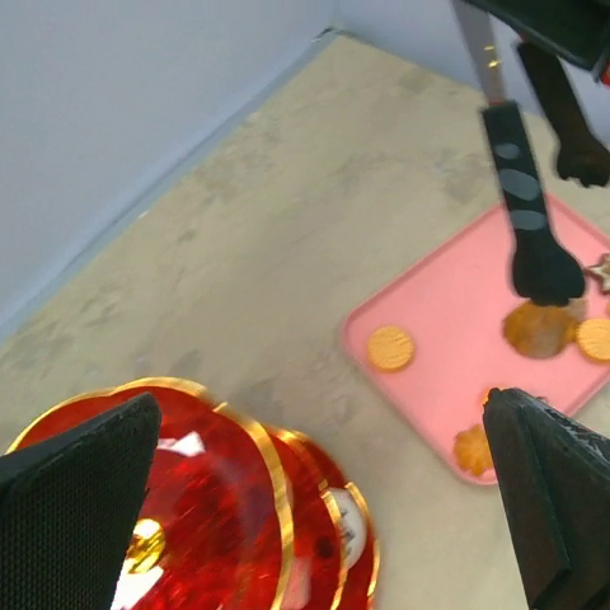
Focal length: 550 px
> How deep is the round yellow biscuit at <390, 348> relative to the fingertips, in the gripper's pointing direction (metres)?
0.261m
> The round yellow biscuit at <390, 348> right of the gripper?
yes
